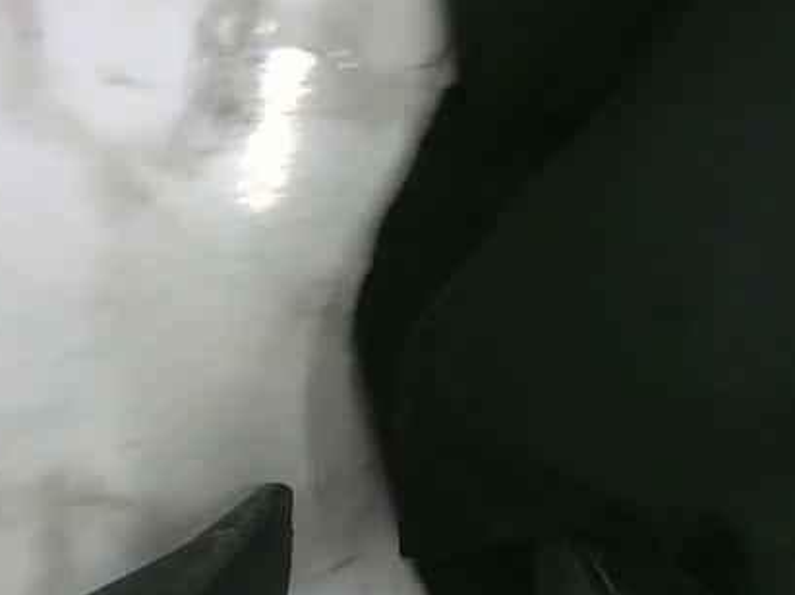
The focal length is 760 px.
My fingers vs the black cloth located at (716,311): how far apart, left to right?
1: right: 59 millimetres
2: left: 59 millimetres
1: right: 59 millimetres
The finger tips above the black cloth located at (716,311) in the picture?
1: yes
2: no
2: no
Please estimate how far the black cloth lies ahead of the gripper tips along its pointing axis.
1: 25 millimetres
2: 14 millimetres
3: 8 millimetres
1: 25 millimetres
